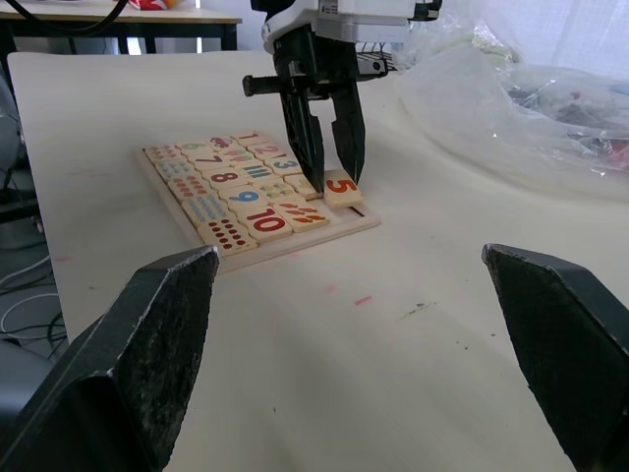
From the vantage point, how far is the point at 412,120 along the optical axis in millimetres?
479

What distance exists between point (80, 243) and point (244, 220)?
0.100m

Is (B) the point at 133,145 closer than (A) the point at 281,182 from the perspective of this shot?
No

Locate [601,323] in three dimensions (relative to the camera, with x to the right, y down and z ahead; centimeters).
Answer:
(4.7, 1.4, 6.2)

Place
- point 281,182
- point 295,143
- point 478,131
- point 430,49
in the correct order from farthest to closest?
point 430,49 > point 478,131 > point 281,182 > point 295,143

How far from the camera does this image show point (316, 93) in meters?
0.278

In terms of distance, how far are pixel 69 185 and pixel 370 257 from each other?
0.234 meters

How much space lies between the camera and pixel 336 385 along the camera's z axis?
16.4 cm

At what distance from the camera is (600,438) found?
0.204ft

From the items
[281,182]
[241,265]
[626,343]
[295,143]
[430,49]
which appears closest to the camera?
[626,343]

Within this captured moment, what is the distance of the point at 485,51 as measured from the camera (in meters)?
0.624

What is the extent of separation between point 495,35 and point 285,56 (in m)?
0.535

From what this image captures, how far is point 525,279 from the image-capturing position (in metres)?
0.082

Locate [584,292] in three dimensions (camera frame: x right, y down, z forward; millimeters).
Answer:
(48, 10, 68)

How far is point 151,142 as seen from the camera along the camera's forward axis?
1.216 ft

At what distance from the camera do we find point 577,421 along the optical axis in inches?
2.64

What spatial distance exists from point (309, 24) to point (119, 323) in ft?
0.728

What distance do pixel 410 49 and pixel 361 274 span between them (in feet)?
1.962

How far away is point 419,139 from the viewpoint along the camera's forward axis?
426 mm

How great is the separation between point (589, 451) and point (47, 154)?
1.323 ft

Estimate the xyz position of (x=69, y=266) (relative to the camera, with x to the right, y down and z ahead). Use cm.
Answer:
(-13.9, 1.8, 21.6)

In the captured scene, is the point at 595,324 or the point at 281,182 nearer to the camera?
the point at 595,324

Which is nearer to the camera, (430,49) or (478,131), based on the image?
(478,131)
